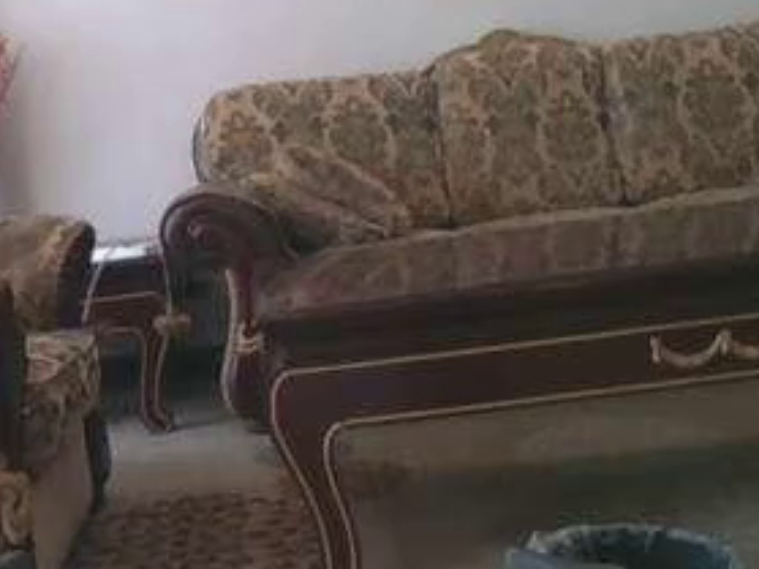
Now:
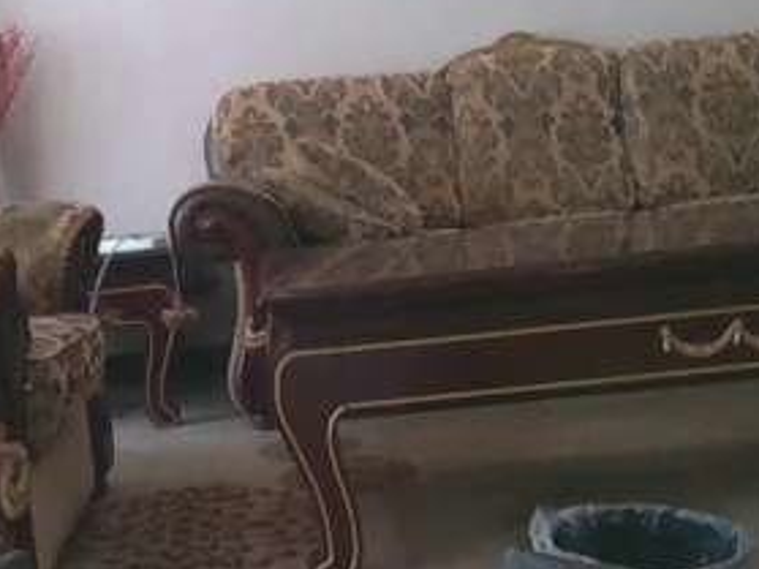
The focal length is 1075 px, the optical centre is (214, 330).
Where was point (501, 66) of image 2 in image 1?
[487, 64]
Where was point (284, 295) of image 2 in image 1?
[278, 315]
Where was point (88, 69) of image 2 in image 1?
[74, 73]
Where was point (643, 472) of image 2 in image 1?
[634, 474]
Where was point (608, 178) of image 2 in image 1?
[594, 174]
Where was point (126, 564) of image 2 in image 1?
out of view
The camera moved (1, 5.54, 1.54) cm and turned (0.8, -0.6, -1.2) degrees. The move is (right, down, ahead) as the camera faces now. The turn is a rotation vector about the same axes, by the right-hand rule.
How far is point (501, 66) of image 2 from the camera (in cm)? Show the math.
In image 1: (487, 64)
Lens distortion: small
With the camera's turn undone = (487, 64) rotated by (-0.8, 0.6, 1.2) degrees = (503, 85)
Parallax in y = 85 - 66 = 19 px
Pixels from centre = 85 - 330 = -245 px
Depth = (focal length · move down - pixels from centre · move ahead) / parallax = (1075 · 5.54 - (-245) · 1.54) / 19 = (5955.5 - (-377.3)) / 19 = 6332.8 / 19 = 333.3 cm
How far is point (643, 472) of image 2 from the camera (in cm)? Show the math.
In image 1: (634, 474)
Lens distortion: small
With the camera's turn undone = (634, 474) rotated by (-0.8, 0.6, 1.2) degrees = (645, 499)
Parallax in y = 499 - 472 = 27 px
Pixels from centre = 499 - 330 = 169 px
Depth = (focal length · move down - pixels from centre · move ahead) / parallax = (1075 · 5.54 - 169 · 1.54) / 27 = (5955.5 - 260.26) / 27 = 5695.24 / 27 = 210.9 cm
